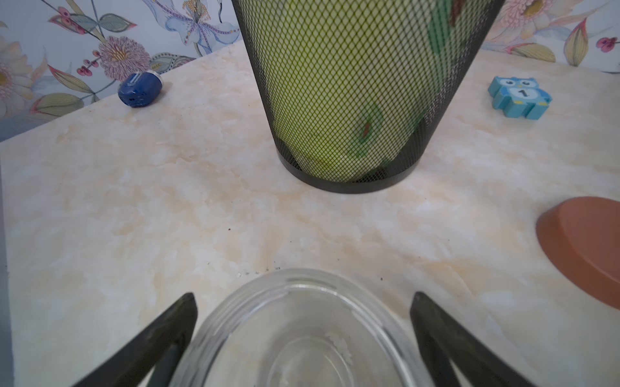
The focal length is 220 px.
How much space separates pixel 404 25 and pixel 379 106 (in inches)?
1.81

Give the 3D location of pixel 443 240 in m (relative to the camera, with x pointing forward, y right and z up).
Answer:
(0.188, 0.122, -0.045)

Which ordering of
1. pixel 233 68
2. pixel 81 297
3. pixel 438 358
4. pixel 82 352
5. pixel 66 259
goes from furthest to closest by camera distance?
pixel 233 68 → pixel 66 259 → pixel 81 297 → pixel 82 352 → pixel 438 358

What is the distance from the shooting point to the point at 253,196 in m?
0.234

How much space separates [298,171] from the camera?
0.769ft

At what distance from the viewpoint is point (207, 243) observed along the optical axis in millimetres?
204

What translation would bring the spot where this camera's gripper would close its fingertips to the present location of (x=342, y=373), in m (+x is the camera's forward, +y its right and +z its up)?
(0.043, 0.025, -0.061)

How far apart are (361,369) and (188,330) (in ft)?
0.359

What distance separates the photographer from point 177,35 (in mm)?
495

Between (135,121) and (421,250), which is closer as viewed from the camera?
(421,250)

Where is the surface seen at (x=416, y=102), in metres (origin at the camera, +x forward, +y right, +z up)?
(0.157, 0.082, 0.056)

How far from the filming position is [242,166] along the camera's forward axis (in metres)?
0.264

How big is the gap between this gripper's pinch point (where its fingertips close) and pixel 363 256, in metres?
0.103

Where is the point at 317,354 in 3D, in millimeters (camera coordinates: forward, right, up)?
(145, 10, -106)

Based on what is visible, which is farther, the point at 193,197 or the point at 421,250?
the point at 193,197

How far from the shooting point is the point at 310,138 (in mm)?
188

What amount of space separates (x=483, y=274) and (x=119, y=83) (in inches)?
26.07

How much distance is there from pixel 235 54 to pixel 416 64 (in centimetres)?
45.6

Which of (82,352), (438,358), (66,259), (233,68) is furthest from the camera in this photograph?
(233,68)

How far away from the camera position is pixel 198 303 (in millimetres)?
173

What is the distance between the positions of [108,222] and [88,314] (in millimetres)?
87

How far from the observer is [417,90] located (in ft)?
0.489

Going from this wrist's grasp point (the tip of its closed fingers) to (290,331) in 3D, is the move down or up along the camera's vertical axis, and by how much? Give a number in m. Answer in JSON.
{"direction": "down", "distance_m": 0.045}

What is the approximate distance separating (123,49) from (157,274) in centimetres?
48.3

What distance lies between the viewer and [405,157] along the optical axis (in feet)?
0.679

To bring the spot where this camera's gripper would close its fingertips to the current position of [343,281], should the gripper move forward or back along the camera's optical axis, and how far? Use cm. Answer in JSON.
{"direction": "forward", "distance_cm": 7.6}

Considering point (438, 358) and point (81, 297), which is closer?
point (438, 358)
